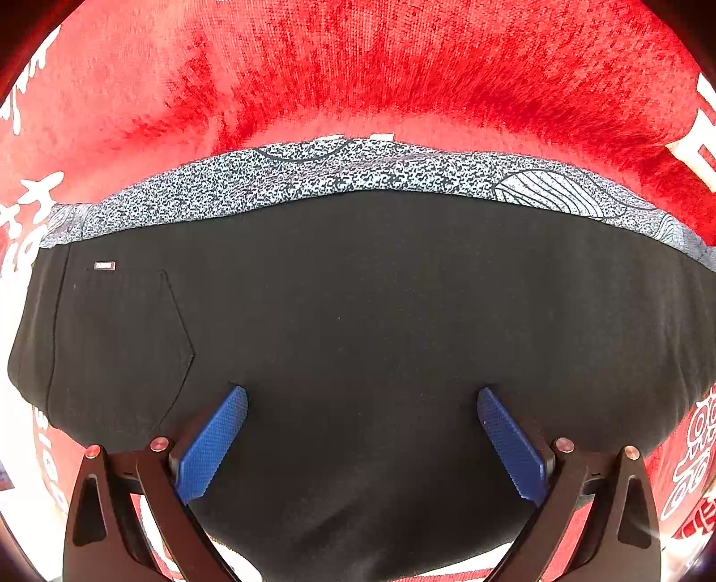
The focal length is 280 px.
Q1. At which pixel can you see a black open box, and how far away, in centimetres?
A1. Not in the image

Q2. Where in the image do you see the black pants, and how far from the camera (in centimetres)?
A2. (358, 323), 12.8 cm

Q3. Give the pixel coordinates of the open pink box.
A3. Open pink box not visible

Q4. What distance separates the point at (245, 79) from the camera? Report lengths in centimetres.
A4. 13.3

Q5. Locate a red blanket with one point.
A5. (358, 67)

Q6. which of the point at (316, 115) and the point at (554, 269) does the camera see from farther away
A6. point at (316, 115)

